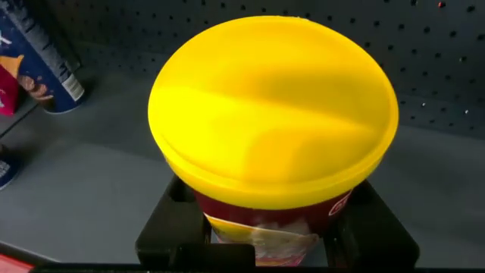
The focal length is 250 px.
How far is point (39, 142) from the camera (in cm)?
34.0
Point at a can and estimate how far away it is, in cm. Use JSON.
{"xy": [46, 78], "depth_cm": 32.7}
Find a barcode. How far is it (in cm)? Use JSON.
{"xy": [71, 84], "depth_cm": 35.6}
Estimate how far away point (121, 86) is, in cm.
41.6
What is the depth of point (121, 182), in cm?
30.0
